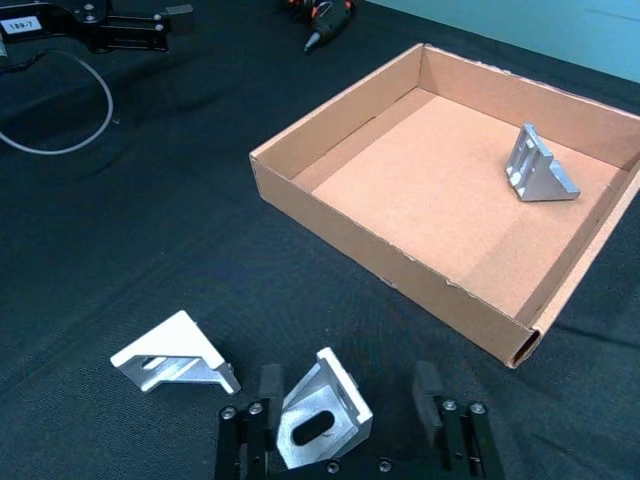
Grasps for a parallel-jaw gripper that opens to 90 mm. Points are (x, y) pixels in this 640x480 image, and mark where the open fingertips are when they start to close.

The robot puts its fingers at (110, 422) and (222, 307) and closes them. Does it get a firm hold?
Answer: Yes

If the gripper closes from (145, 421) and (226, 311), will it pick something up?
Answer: Yes

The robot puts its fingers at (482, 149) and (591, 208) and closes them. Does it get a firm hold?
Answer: Yes

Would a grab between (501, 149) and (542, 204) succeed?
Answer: Yes

